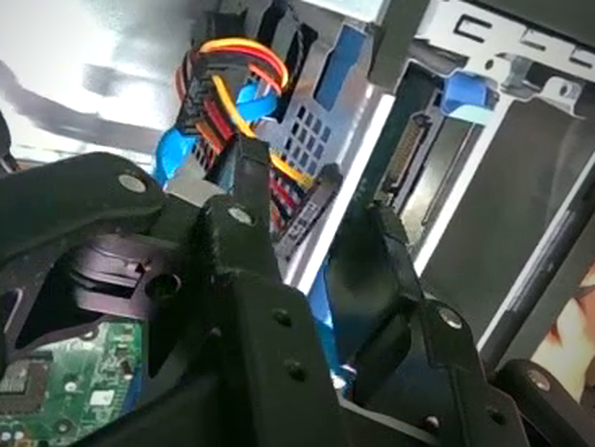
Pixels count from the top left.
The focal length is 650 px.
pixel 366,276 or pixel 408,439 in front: Pixel 408,439
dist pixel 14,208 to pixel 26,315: 0.019 m
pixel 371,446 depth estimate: 0.085 m
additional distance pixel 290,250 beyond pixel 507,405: 0.119 m
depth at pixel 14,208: 0.088 m
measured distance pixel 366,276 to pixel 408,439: 0.060 m
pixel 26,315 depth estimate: 0.097 m
